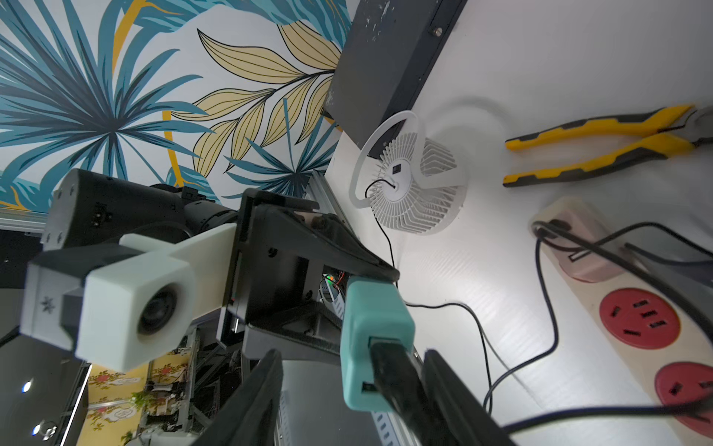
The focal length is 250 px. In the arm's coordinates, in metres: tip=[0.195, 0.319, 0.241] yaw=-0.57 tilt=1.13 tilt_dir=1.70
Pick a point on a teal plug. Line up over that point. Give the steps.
Teal plug: pixel (377, 318)
Spot straight below the gripper: (562, 329)
Gap right in the image ~ 0.008 m (measured in the arm's xy plane; from this camera angle, the point appears left of the landing spot)
Gap up in the image ~ 0.015 m
Image right, in the arm's axes = (cos(yaw), sin(yaw)) = (cos(-0.57), sin(-0.57)) = (0.842, -0.540)
Image up, in the arm's axes = (-sin(yaw), cos(yaw)) = (0.540, 0.842)
Move = gap right * image right + gap up * image up = 0.008 * (0.842, -0.540) + 0.015 * (0.540, 0.842) = (0.015, 0.008) m
Target = tip + move = (0.195, 0.319) + (0.015, 0.008) = (0.210, 0.327) m
Distance to move = sqrt(0.015**2 + 0.008**2) = 0.017 m
Already lined up (within 0.02 m)? 0.017 < 0.02, so yes
